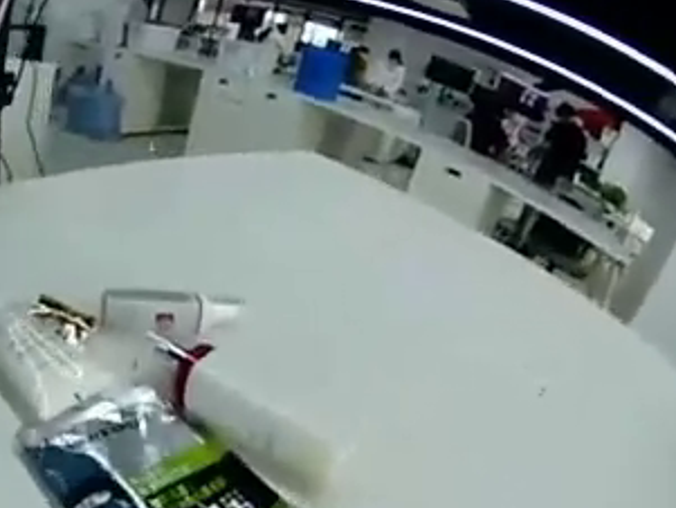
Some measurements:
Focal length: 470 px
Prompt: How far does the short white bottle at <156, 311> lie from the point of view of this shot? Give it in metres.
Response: Somewhere near 0.359 m.

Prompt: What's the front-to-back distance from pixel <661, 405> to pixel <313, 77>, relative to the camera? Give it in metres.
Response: My estimate is 2.166 m.

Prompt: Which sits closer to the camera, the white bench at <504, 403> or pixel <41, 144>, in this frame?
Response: The white bench at <504, 403> is closer to the camera.

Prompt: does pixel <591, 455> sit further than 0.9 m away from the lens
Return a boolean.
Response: false

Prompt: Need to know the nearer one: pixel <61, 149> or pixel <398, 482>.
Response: Pixel <398, 482> sits closer.

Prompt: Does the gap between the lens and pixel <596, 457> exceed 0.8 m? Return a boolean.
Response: false

